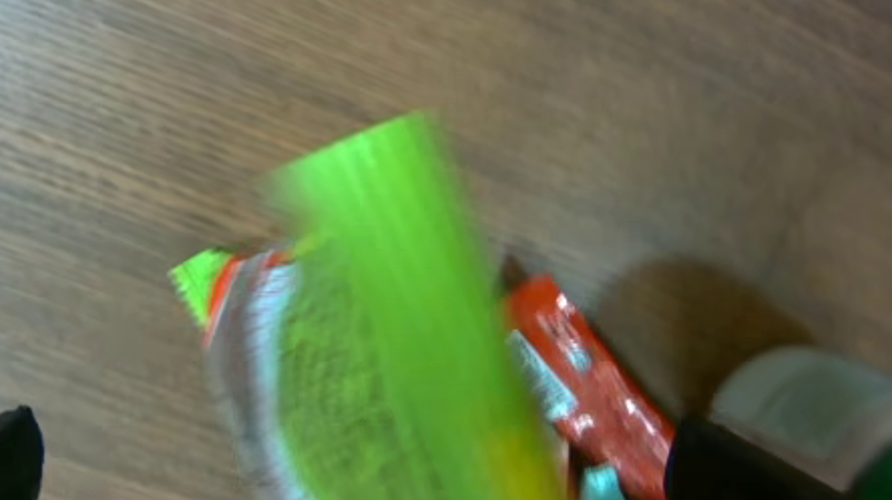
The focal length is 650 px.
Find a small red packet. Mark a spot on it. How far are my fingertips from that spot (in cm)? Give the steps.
Where the fingertips would meet: at (351, 446), depth ≈ 9.5 cm
Small red packet: at (597, 408), depth ≈ 20.6 cm
Ahead = object depth − fingertip depth = 20.6 − 9.5 = 11.1 cm
Right of the fingertips ≈ 7.8 cm
Down from the fingertips ≈ 2.9 cm
Total distance = √(ahead² + right² + down²) = √(11.1² + 7.8² + 2.9²) = 13.9 cm
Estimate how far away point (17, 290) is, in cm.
19.9
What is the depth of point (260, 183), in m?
0.203
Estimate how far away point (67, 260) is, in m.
0.199
